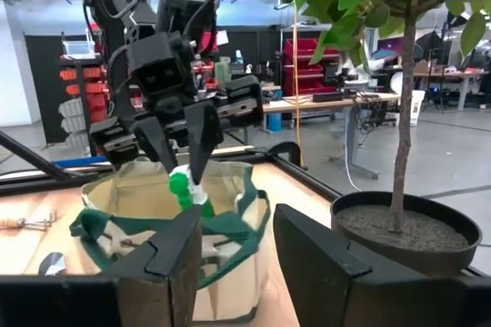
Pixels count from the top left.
**Which way is the black pot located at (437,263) from the gripper, left or right?**
right

**Along the line the hand is pointing, how far ahead of the fingertips does the black pot lie?**
0.094 m

**How far do you have to raise or lower the gripper, in its own frame, to point straight at the black pot?**
0.099 m down

